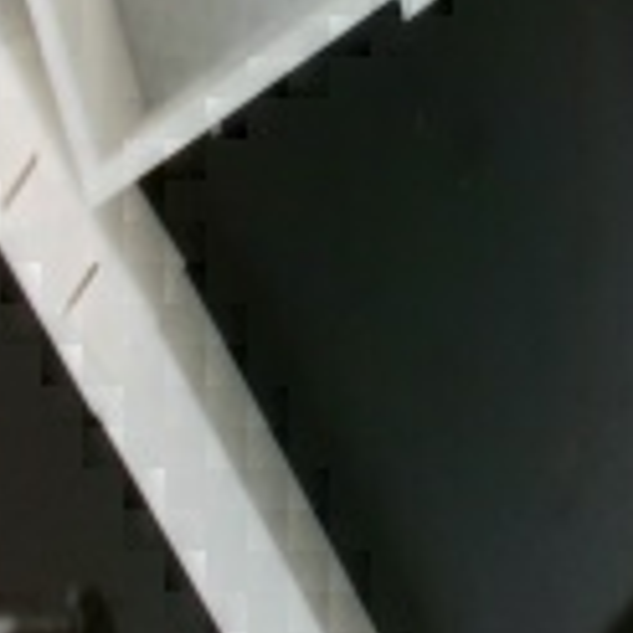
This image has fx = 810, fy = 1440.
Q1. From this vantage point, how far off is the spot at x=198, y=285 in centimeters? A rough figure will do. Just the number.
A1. 24

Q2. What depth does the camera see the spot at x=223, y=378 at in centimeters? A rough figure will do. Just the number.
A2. 23

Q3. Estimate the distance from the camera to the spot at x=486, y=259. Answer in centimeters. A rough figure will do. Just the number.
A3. 23

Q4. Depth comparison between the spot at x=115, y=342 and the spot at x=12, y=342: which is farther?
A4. spot at x=12, y=342

